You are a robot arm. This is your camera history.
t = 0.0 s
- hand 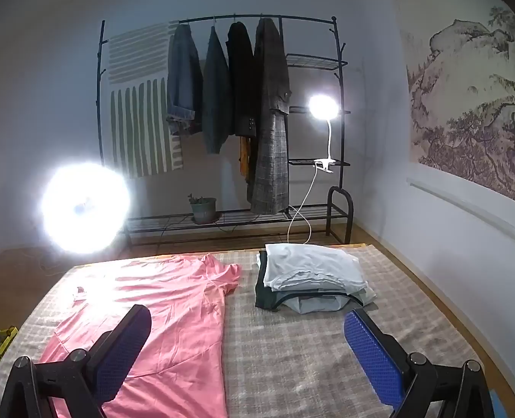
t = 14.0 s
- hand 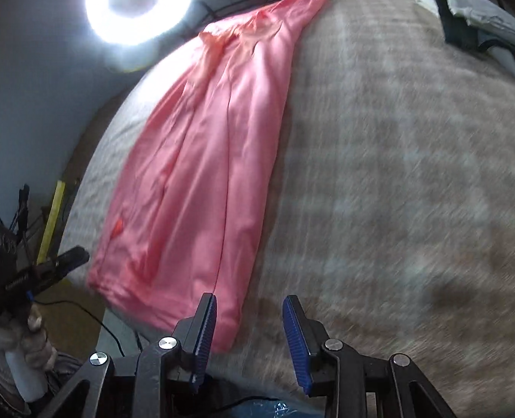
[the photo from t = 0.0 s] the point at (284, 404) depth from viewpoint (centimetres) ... 25
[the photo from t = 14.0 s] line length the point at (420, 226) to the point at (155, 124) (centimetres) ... 31
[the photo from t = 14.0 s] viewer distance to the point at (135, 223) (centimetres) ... 21
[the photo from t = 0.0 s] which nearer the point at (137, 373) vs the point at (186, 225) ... point at (137, 373)
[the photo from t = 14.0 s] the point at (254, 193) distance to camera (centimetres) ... 17
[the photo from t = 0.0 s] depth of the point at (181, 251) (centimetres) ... 141
